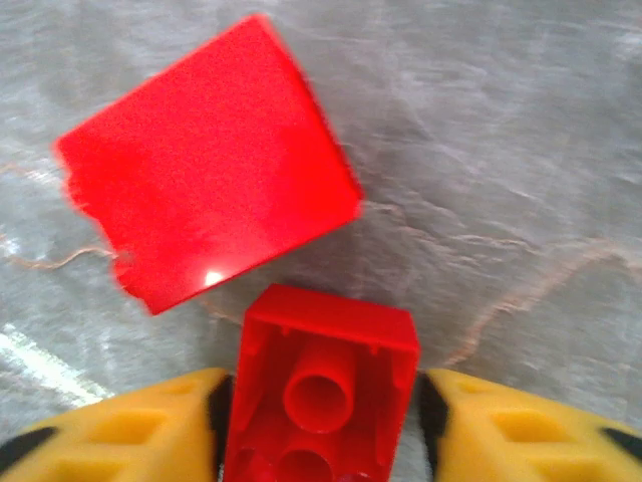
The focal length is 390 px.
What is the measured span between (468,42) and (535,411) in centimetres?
7.2

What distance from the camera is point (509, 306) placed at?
0.285ft

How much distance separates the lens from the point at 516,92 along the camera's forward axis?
0.261 feet

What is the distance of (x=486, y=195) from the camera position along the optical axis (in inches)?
3.29

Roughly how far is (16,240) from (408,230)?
0.099m

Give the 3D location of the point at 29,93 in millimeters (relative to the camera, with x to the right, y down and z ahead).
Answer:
(-70, -34, 93)

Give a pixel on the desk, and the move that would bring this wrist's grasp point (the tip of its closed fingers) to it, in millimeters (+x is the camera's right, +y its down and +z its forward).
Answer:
[522,201], offset (42, -43, -10)

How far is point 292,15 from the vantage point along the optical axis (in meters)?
0.082

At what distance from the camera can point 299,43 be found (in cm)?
8.3

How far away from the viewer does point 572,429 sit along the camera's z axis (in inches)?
2.48

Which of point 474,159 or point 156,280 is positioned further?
point 474,159

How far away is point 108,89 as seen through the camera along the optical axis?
0.090 metres

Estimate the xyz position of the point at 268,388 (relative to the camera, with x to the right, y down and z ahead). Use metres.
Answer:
(-0.013, 0.034, 0.088)

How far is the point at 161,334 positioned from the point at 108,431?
0.032 metres

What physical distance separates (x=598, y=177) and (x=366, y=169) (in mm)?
48

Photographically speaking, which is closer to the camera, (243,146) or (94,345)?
(243,146)

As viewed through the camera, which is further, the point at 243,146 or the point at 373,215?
the point at 373,215

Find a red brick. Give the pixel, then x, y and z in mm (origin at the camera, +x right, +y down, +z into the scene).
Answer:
(321, 387), at (-1, 32, 85)

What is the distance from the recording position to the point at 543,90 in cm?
7.9
